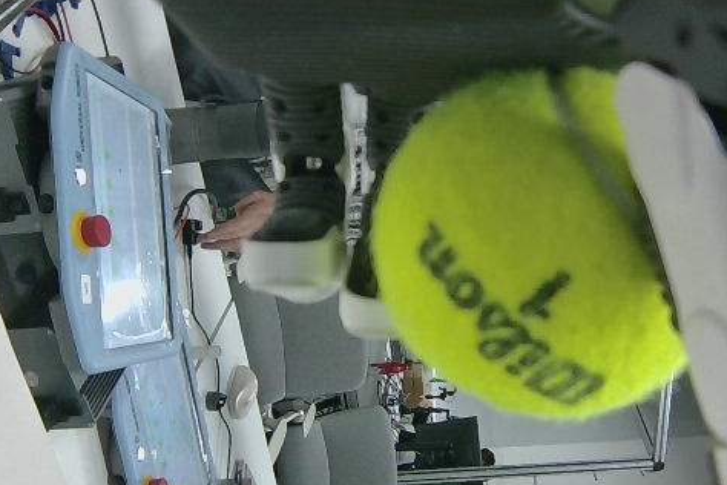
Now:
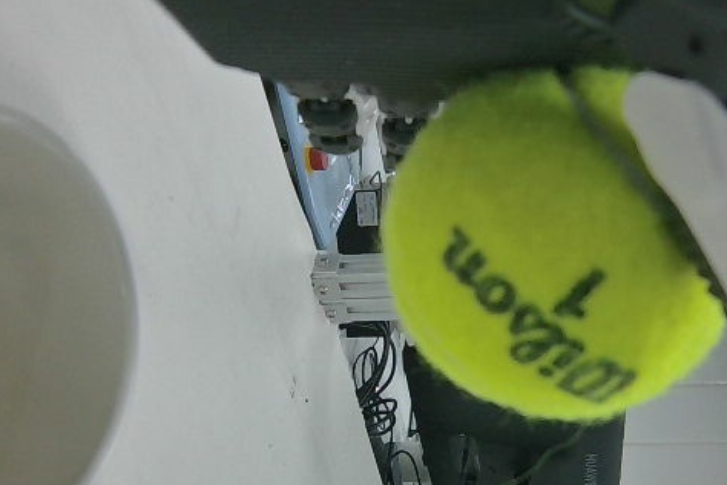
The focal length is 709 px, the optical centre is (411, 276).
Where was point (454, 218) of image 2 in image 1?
moved
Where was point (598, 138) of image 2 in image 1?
moved
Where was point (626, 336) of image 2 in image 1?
moved
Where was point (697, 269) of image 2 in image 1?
on the gripper
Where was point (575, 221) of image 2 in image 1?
moved
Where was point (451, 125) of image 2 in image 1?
moved
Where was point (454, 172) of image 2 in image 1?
moved
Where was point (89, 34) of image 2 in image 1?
out of view
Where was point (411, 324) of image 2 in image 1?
moved
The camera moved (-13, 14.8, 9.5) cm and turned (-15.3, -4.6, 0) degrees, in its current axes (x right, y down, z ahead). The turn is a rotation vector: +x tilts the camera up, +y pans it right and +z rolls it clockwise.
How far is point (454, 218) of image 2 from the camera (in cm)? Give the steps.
Same point in image 1: it moved, so can't triangulate
Depth by eye ≈ 9.9 cm
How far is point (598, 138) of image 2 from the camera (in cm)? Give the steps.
Same point in image 1: it moved, so can't triangulate
Depth by eye ≈ 9.7 cm
